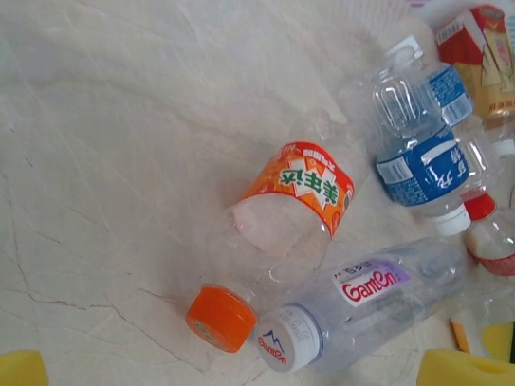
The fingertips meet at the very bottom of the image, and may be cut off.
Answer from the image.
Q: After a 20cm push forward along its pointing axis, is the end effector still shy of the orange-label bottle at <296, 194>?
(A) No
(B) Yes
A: (A) No
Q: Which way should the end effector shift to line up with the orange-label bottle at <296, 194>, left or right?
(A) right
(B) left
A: (A) right
